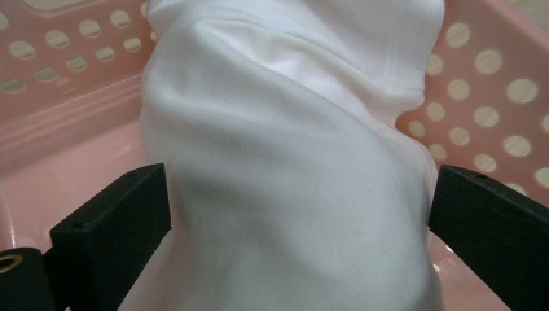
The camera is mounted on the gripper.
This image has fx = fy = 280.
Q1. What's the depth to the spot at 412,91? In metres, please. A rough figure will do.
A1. The spot at 412,91 sits about 0.12 metres away.

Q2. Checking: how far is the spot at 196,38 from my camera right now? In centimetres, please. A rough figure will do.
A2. 10 centimetres or so.

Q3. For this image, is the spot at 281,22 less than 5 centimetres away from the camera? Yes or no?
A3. no

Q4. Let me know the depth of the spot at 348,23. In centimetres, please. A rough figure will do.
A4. It's about 12 centimetres away.

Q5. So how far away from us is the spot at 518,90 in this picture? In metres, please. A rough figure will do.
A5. The depth is 0.10 metres.

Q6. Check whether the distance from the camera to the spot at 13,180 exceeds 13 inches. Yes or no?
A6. no

